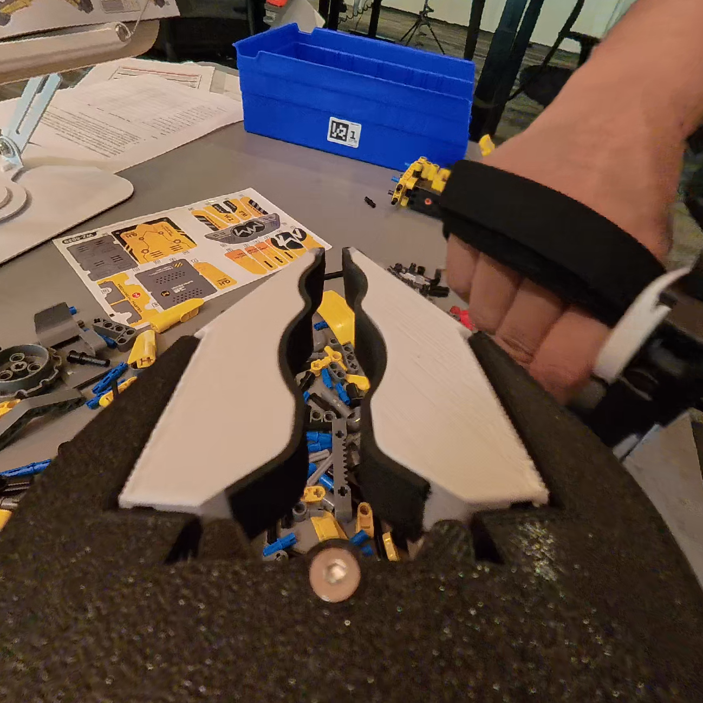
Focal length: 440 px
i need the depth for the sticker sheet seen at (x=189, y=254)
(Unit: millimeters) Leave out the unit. 352
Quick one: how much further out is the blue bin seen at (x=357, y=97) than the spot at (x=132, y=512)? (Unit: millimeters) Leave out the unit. 404
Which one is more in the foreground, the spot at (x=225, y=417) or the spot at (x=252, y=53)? spot at (x=225, y=417)
